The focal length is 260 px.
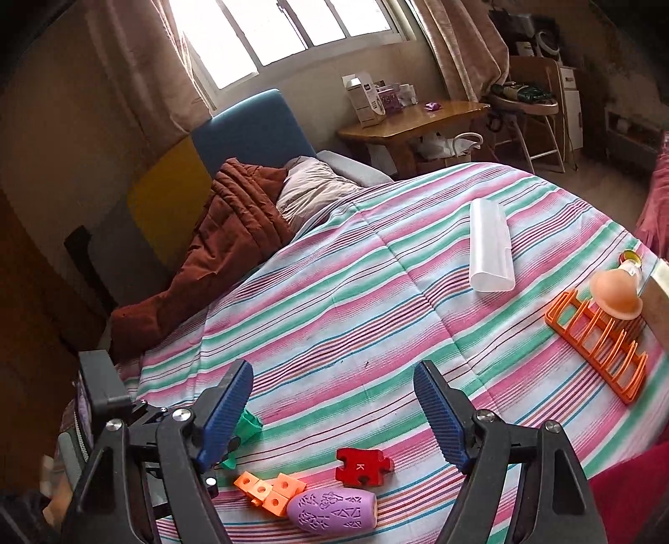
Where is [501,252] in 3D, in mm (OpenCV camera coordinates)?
(189, -45, 241)

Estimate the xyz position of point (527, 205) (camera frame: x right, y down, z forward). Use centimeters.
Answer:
(30.1, -13.5, 29.7)

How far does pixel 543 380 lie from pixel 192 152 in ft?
3.58

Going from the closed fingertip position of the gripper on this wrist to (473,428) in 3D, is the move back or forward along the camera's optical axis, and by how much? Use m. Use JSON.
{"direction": "back", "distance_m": 0.063}

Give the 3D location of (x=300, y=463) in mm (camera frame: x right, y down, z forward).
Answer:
(-30, 159, 201)

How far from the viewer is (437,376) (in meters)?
0.10

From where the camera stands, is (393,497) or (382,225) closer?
(393,497)

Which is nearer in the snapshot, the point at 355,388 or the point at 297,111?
the point at 355,388

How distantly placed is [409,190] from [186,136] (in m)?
0.88

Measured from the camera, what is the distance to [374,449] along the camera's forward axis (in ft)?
0.62

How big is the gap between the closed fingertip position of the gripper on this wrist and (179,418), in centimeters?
8.1

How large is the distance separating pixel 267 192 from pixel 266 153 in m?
0.35

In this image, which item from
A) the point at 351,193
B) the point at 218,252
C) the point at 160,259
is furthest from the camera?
the point at 160,259

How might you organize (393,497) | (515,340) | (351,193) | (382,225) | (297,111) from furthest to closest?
(297,111) > (351,193) > (382,225) > (515,340) > (393,497)

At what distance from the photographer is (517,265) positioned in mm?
244

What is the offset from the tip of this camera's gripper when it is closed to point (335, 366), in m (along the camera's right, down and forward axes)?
(0.002, 0.042, 0.136)

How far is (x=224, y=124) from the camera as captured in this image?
28.98 inches

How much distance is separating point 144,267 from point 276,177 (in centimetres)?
72.3

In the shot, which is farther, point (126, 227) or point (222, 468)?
point (126, 227)

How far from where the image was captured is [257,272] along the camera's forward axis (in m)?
0.43

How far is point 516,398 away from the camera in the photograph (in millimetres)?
159

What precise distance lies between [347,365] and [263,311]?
0.559 ft

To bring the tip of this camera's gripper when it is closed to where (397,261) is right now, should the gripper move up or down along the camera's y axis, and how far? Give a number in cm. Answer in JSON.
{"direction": "up", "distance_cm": 7.7}

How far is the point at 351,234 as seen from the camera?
41.0cm

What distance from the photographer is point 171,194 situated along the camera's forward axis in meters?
0.78

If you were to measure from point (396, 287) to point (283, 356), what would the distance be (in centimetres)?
15.9

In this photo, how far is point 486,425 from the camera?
6.4 centimetres
